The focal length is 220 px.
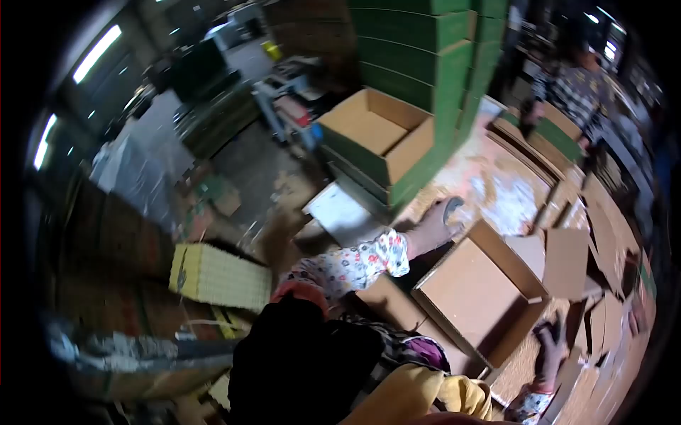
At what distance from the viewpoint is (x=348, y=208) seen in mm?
768

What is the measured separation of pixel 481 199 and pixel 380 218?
41.6 centimetres

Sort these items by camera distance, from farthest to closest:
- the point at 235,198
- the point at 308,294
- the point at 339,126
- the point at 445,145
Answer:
1. the point at 235,198
2. the point at 445,145
3. the point at 339,126
4. the point at 308,294

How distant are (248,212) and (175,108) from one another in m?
1.867

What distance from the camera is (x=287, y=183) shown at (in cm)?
166.8

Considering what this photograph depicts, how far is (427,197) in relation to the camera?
2.488 feet

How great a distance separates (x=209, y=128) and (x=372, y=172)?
6.601 feet

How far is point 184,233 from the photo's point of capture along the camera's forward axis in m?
1.083

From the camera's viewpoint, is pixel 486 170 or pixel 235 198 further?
pixel 235 198

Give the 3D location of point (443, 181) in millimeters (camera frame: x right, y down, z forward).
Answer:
(336, -135, 793)

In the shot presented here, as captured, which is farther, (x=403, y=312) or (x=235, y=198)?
(x=235, y=198)

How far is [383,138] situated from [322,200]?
332 millimetres

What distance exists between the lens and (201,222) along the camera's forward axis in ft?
3.740

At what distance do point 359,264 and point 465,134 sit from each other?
0.743 meters

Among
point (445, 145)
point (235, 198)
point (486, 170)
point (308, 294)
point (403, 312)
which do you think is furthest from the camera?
point (235, 198)

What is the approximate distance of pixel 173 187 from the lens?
5.381 feet

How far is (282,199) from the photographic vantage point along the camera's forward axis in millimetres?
1655

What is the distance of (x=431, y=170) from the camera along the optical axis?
72.9 centimetres

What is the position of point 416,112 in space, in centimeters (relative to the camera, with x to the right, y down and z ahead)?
(16.4, -28.5, 53.8)

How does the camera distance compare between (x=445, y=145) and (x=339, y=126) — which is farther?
(x=445, y=145)

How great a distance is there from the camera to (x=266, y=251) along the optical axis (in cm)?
138.4

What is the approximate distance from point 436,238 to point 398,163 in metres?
0.197

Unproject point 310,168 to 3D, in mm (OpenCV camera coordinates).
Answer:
(-346, -353, 1582)
